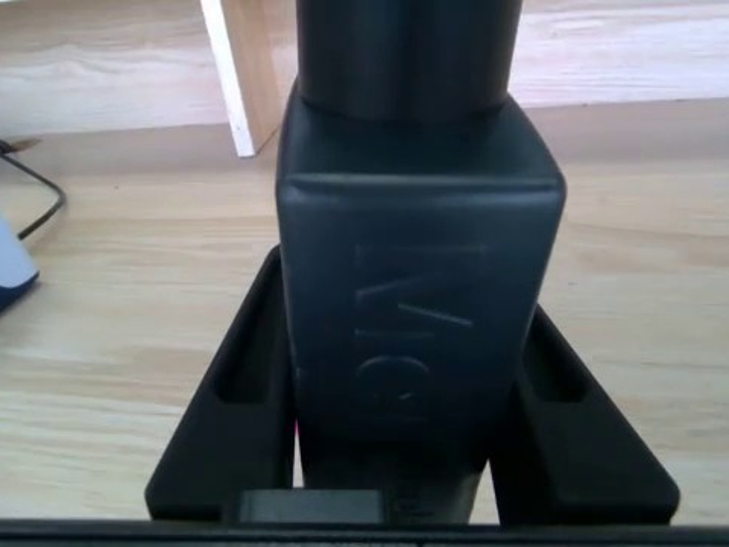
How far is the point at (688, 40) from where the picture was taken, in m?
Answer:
roughly 0.440 m
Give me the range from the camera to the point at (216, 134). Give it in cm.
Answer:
roughly 54.3 cm
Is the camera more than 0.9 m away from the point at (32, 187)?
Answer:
no
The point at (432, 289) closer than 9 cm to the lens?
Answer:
yes
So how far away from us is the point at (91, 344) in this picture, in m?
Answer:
roughly 0.280 m
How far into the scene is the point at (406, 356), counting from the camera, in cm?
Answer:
roughly 7.2 cm
